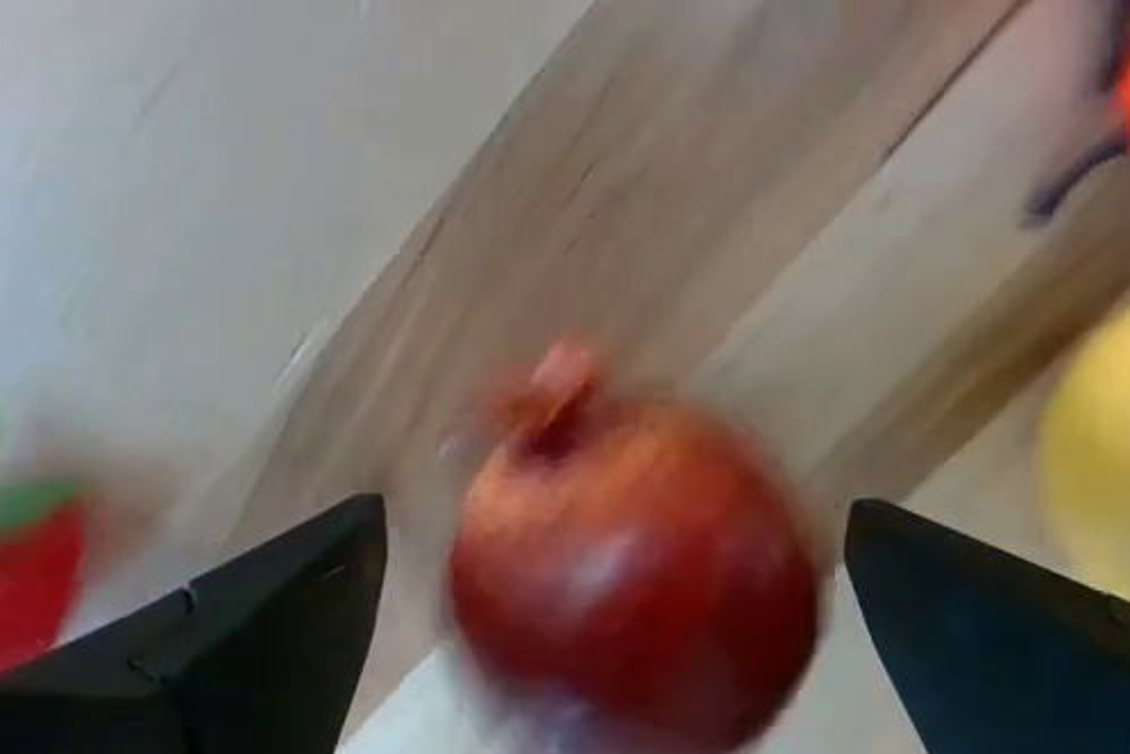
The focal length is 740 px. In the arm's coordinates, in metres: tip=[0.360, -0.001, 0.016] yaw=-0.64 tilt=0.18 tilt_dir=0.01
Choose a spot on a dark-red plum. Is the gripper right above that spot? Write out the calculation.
Dark-red plum: at (629, 575)
Going straight down, the gripper lands at: (616, 542)
Offset right in the image ~ -0.005 m
Offset up in the image ~ 0.010 m (measured parallel to the ground, though from here the point appears below the landing spot)
Image right, in the arm's axes = (cos(yaw), sin(yaw)) = (cos(-0.64), sin(-0.64)) = (0.802, -0.597)
Image up, in the arm's axes = (-sin(yaw), cos(yaw)) = (0.597, 0.802)
Move = offset right * image right + offset up * image up = -0.005 * (0.802, -0.597) + 0.010 * (0.597, 0.802) = (0.002, 0.011) m
New position = tip + move = (0.360, -0.001) + (0.002, 0.011) = (0.362, 0.010) m
Length of the move = sqrt(0.002**2 + 0.011**2) = 0.011 m
Lined up (within 0.02 m)? 0.011 < 0.02, so yes
